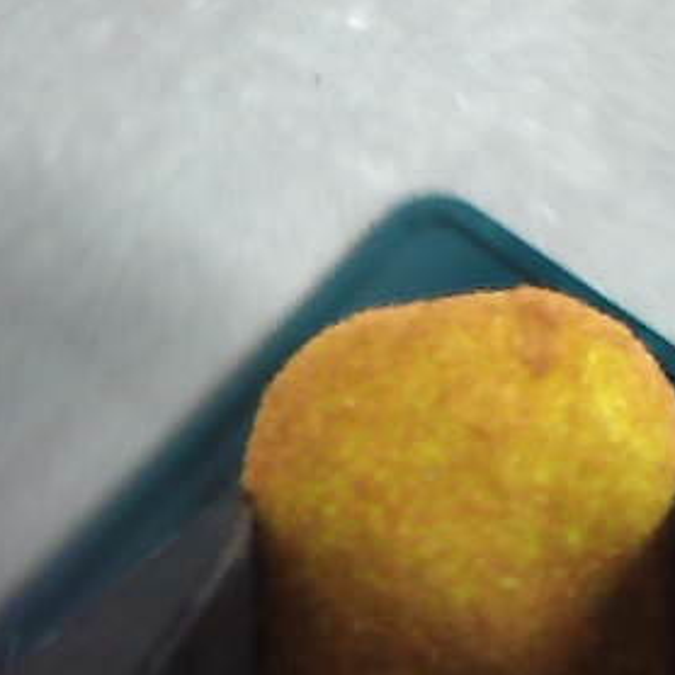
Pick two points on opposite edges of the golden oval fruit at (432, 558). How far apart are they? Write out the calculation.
Physical size ≈ 3.9 cm
Edge pixels: (268, 558), (659, 558)
Size in the image = 659 - 268 = 391 px
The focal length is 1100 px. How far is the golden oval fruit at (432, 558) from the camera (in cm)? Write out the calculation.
Distance from the camera = focal length × physical size / size in the image = 1100 × 3.9 / 391 = 11.0 cm
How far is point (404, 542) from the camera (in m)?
0.103
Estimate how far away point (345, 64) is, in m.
0.525
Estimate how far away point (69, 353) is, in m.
0.446
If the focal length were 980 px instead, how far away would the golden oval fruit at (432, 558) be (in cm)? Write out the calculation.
Distance from the camera = focal length × physical size / size in the image = 980 × 3.9 / 391 = 9.8 cm
